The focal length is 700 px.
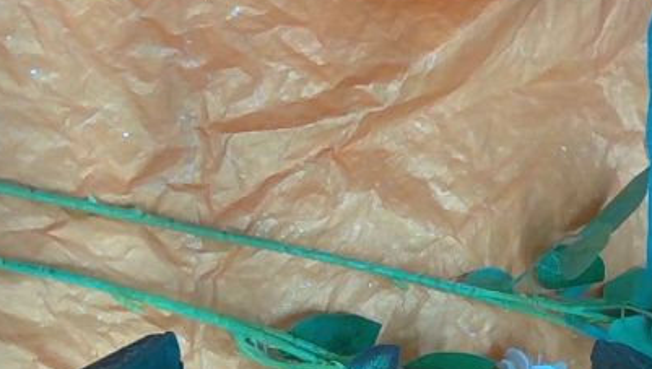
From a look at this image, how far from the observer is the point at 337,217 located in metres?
0.328

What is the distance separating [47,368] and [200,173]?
0.328 ft

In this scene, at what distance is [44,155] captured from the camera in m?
0.293

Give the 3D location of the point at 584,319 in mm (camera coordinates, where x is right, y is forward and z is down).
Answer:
(136, 352, 70)

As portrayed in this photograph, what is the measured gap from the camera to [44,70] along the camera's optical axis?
294 mm

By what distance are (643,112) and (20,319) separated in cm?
32.7

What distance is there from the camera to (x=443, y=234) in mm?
346

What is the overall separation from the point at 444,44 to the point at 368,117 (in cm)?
5.0

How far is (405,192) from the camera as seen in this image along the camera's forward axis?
341 millimetres

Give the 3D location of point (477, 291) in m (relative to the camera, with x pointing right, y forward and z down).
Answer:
(0.075, 0.336, 0.053)

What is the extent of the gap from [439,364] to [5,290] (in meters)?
0.182

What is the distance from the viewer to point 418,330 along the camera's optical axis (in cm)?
34.1

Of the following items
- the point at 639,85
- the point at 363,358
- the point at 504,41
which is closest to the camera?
the point at 363,358

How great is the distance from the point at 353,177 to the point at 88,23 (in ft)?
0.419

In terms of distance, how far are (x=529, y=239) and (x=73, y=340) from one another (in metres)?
0.225

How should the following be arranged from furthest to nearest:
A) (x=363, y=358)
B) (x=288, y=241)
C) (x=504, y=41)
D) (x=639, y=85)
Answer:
(x=639, y=85) > (x=504, y=41) > (x=288, y=241) > (x=363, y=358)

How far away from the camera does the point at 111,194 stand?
29.9 cm

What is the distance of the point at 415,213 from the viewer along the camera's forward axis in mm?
341

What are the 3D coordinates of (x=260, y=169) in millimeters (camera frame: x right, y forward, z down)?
(-28, 318, -6)

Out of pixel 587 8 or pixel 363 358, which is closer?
pixel 363 358

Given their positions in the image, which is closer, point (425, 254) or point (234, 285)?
point (234, 285)

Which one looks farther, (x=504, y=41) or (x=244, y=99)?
(x=504, y=41)

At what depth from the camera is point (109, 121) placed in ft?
0.986
